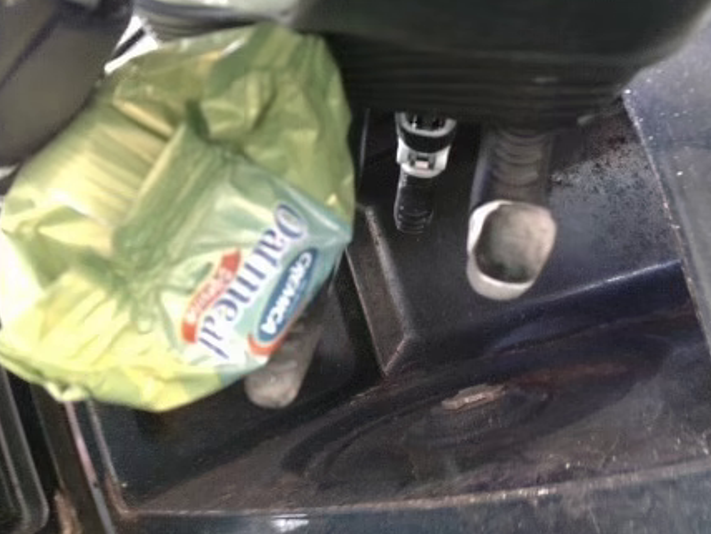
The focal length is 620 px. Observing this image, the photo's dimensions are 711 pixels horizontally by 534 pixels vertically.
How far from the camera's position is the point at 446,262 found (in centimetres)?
53.4

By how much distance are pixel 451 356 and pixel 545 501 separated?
344 millimetres

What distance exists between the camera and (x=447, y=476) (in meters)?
0.227

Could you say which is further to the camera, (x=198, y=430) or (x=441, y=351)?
(x=441, y=351)

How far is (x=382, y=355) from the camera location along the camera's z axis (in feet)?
1.854

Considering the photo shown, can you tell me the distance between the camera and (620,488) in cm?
16.6

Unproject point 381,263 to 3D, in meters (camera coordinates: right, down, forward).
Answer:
(0.023, -0.003, 0.567)

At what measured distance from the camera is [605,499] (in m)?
0.169

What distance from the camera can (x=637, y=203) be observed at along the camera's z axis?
1.379 feet

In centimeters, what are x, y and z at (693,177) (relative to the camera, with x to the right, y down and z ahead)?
(8.5, -2.3, 14.2)

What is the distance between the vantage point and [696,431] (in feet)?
0.565

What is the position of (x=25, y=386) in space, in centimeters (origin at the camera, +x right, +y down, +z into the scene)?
(-17.2, 6.2, 29.7)

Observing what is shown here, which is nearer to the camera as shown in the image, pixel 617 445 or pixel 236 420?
pixel 617 445

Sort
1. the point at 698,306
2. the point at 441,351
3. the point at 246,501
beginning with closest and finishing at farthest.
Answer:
the point at 698,306
the point at 246,501
the point at 441,351

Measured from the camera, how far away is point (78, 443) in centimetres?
31.8

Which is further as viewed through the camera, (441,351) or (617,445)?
(441,351)

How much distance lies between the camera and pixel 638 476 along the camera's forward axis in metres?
0.163

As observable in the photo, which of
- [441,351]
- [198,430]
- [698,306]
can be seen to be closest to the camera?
[698,306]

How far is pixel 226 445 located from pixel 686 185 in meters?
0.326

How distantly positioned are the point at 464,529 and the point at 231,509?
0.120 meters

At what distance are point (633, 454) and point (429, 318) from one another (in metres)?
0.377

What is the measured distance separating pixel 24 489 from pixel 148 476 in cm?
7.5

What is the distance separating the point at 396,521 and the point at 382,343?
0.353m
